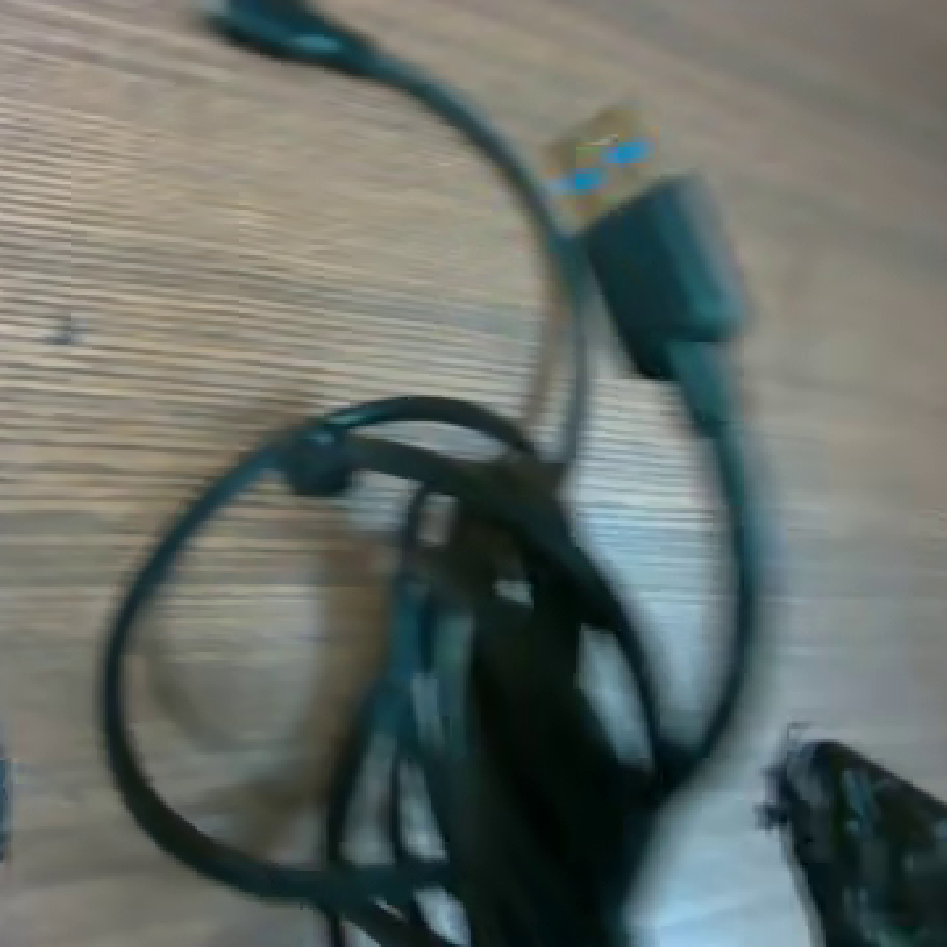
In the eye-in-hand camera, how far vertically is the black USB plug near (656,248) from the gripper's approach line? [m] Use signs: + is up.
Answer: 0.052
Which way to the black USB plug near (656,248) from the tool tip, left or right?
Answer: right
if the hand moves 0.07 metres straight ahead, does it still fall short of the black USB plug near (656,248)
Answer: no
